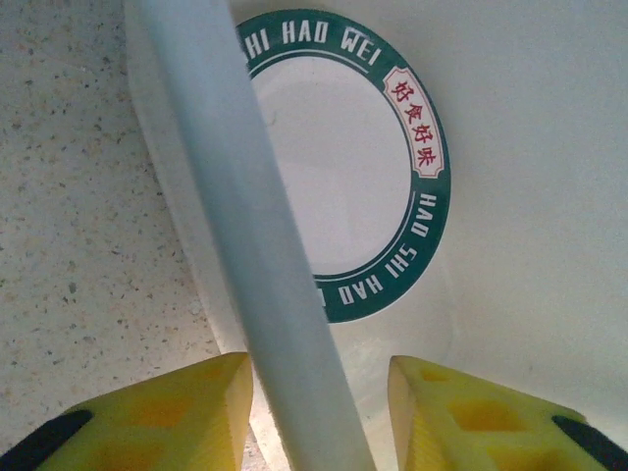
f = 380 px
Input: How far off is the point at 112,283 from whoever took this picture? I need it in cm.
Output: Approx. 20.4 centimetres
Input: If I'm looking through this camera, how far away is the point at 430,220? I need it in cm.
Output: Approx. 26.2 centimetres
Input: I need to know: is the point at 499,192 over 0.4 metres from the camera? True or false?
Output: False
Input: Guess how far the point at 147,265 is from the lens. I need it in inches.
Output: Approx. 8.4 inches
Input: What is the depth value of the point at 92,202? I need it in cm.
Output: Approx. 20.1 centimetres
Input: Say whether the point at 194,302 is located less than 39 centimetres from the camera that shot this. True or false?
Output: True
